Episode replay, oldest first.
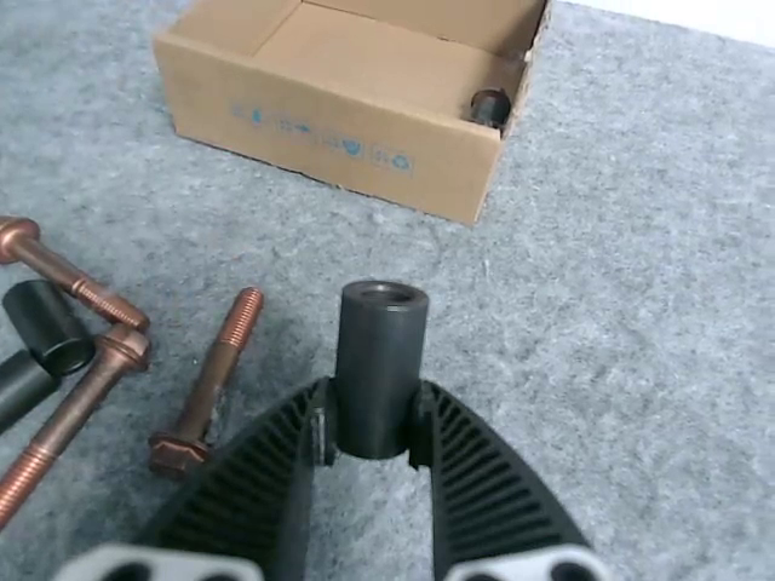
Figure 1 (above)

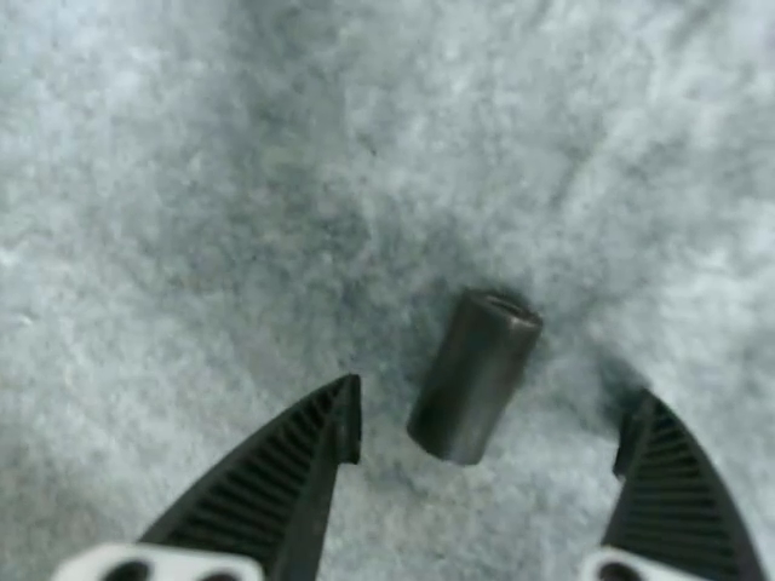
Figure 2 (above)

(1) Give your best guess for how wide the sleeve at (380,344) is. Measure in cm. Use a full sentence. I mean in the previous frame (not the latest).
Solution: Side to side, the width of the sleeve at (380,344) is about 1.8 centimeters.
